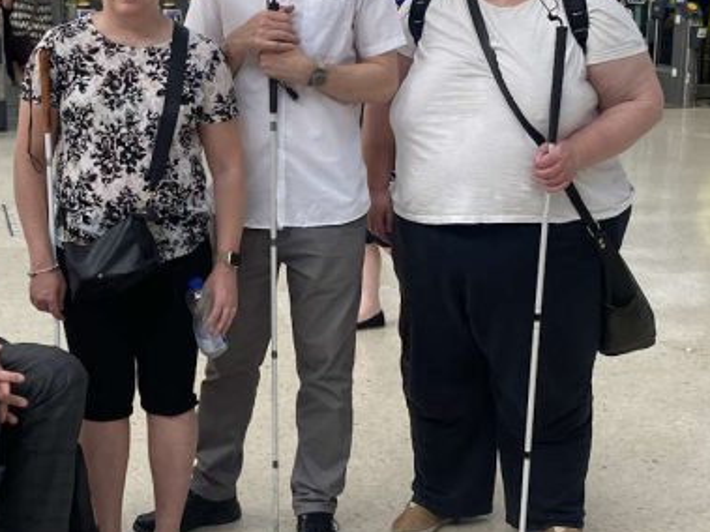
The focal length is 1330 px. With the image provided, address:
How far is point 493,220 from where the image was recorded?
319cm

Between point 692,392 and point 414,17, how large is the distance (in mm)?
2079

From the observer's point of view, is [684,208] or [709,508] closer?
[709,508]

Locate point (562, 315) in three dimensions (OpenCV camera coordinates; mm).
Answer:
(504, 120, 3291)

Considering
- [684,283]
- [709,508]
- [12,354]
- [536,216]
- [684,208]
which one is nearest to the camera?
[12,354]

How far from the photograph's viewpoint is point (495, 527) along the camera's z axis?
143 inches

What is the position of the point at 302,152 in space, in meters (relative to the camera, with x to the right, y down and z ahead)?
(-0.12, -0.27, 3.11)

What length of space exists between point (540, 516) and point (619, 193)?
33.3 inches

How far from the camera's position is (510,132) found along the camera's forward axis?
3149 millimetres

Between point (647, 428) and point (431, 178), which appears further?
point (647, 428)

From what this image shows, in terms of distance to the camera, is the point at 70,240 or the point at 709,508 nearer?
the point at 70,240

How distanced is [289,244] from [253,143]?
0.26m

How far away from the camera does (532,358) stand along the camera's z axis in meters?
3.21

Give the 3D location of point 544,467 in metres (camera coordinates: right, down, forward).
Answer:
(0.48, 0.51, 3.43)

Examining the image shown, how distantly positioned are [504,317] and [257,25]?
93 cm

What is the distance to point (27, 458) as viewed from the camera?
2638 mm

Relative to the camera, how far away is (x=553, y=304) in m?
3.28

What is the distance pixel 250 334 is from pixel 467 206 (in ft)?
2.01

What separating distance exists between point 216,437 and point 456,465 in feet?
2.09

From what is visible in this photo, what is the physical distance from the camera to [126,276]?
280 centimetres

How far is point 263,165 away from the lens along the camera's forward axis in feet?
10.2

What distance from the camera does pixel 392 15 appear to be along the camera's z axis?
3.14m

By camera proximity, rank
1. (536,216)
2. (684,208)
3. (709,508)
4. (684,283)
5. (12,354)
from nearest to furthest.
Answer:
1. (12,354)
2. (536,216)
3. (709,508)
4. (684,283)
5. (684,208)
